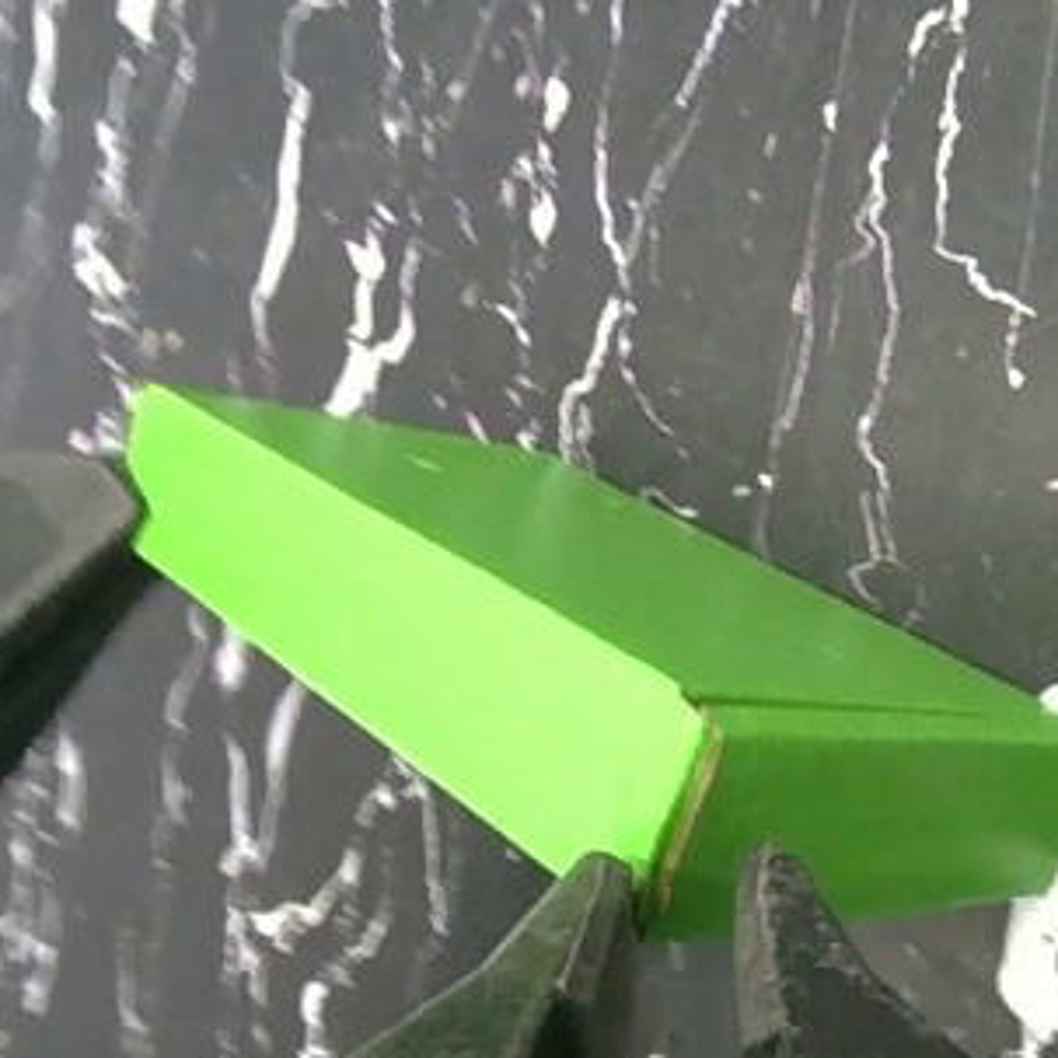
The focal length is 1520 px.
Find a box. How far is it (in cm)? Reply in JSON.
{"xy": [630, 689], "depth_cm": 15.2}
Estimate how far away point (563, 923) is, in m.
0.120
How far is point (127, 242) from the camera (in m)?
0.395
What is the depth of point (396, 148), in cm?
31.8
